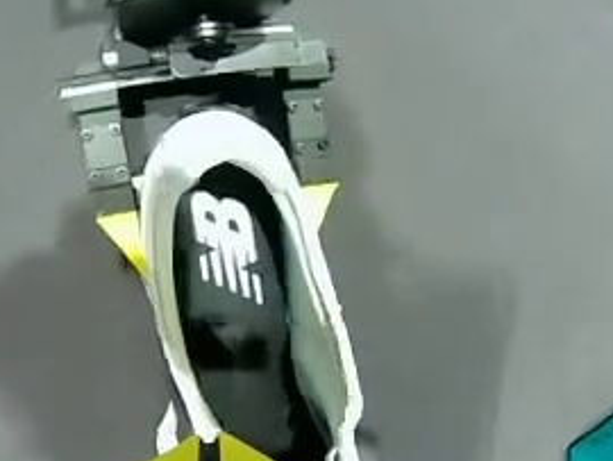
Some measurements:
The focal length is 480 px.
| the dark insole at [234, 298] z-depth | 24.0 cm |
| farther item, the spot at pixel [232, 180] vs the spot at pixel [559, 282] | The spot at pixel [559, 282] |
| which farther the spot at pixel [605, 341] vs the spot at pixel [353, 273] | The spot at pixel [605, 341] |
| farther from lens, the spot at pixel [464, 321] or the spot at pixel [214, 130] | The spot at pixel [464, 321] |
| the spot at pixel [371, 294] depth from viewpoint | 30.3 cm |
